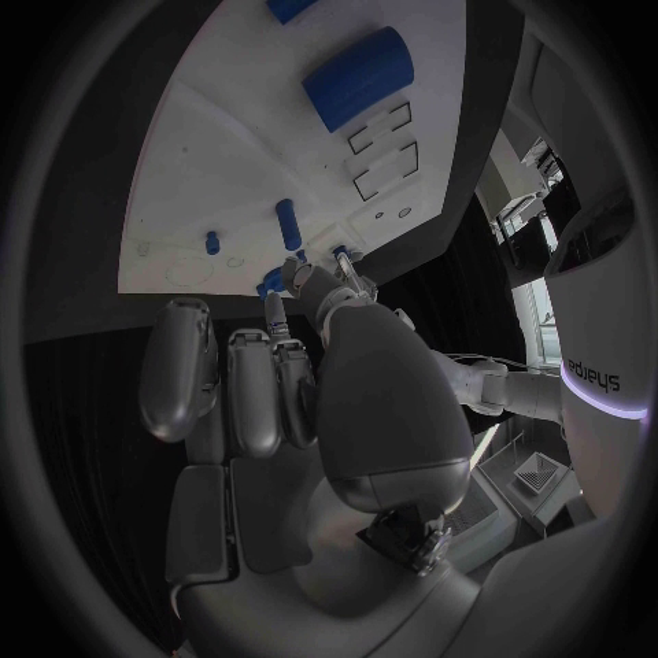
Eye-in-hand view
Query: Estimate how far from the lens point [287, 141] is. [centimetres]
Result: 11.2 cm
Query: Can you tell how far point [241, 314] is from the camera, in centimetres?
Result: 44.1 cm
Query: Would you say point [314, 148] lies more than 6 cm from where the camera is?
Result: yep
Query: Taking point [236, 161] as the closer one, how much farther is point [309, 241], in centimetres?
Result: 16.1 cm
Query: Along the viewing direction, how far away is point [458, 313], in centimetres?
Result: 116.8 cm
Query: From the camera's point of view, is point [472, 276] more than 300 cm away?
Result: nope
